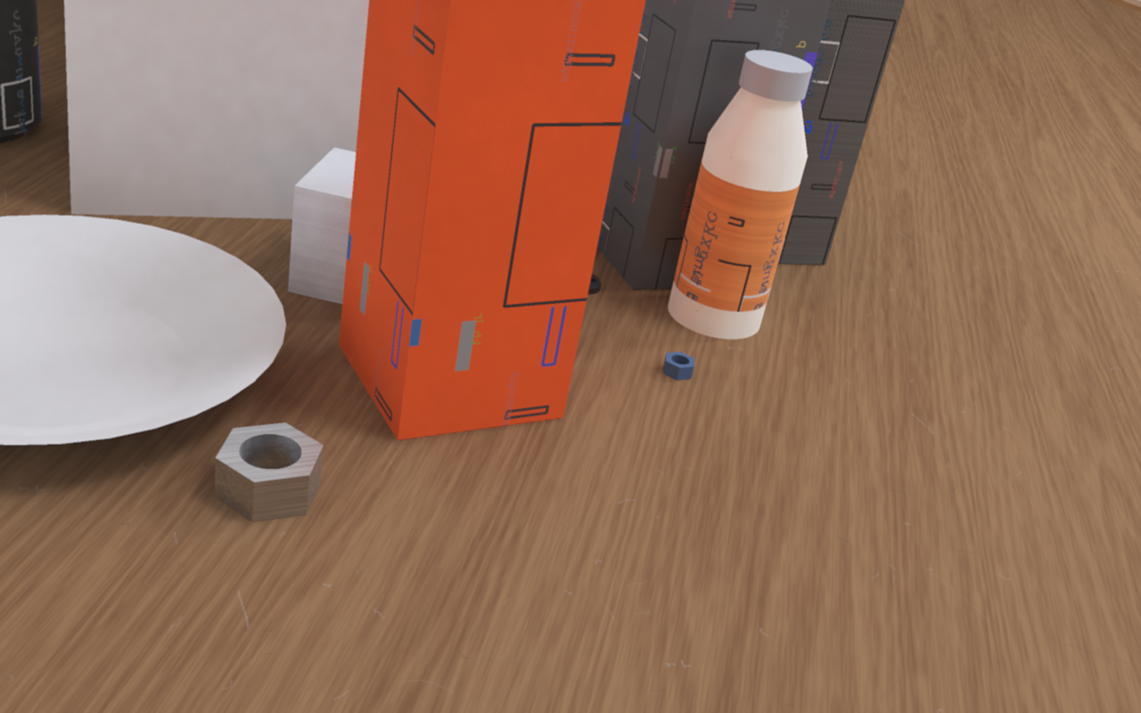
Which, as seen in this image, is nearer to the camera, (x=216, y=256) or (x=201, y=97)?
(x=216, y=256)

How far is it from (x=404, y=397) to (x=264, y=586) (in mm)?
98

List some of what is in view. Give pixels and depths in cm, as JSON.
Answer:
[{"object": "nut", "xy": [265, 486], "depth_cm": 41.2}]

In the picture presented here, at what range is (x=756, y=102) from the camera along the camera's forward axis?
54.5 centimetres

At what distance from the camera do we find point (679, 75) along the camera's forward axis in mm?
565

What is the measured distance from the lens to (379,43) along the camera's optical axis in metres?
0.449

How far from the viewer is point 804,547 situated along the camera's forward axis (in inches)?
18.05

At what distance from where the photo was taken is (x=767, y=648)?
0.407 meters

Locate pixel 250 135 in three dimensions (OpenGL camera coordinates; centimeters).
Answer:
(-15.3, 10.6, -59.6)

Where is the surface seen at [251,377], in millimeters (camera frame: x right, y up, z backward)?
(-116, -8, -453)

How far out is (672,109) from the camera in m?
0.573

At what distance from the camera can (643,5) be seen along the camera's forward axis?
423mm

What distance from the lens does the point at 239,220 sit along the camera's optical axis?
2.013ft

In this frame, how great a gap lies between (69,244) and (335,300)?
0.114m

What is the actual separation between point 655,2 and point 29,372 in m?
0.320

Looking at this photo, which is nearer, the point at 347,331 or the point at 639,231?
the point at 347,331

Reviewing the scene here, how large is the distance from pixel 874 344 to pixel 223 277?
12.26 inches
